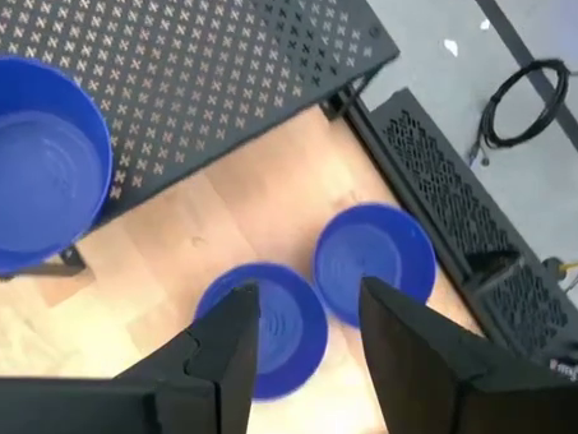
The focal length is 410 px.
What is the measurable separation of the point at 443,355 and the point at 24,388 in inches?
2.24

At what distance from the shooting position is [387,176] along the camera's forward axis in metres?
0.456

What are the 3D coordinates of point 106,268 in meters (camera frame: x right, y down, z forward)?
(-0.176, 0.050, 0.386)

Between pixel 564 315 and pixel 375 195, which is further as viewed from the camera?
pixel 564 315

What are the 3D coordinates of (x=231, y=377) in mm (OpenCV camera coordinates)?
(-9, 26, 66)

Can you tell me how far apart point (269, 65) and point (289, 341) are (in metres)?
0.253

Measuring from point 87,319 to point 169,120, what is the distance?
0.217m

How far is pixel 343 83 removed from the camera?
12.11 inches

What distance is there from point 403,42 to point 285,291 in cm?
127.4

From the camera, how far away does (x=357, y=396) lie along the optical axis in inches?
16.25

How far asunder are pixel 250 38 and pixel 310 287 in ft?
0.695

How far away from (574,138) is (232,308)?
69.64 inches

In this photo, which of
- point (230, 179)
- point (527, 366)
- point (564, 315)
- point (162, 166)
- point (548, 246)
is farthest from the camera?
point (548, 246)

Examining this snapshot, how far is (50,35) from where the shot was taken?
0.905ft

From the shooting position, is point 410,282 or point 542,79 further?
point 542,79

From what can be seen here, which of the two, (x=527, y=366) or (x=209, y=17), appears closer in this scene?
(x=527, y=366)

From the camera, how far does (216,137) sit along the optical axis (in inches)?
11.21

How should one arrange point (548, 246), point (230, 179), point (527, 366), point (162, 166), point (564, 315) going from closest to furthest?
point (527, 366) → point (162, 166) → point (230, 179) → point (564, 315) → point (548, 246)

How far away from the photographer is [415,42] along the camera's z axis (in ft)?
4.701

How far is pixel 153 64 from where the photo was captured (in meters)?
0.286

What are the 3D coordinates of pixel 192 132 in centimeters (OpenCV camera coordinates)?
(-6.7, -5.8, 28.3)

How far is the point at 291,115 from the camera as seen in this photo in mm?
302

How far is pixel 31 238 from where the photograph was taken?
0.823 feet
